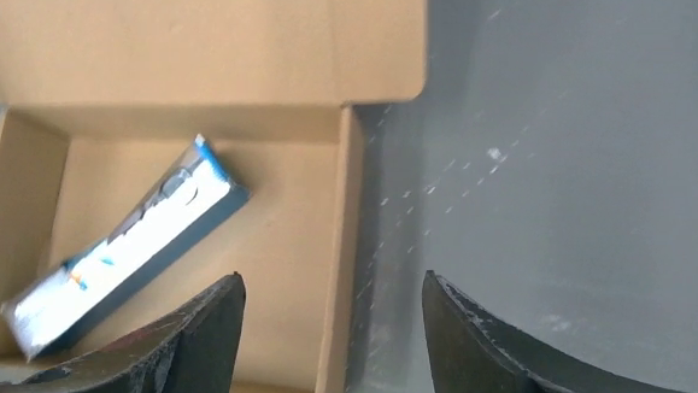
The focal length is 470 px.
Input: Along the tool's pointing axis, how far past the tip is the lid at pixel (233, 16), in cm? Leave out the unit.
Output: 17.9
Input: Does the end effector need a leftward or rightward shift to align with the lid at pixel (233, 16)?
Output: left
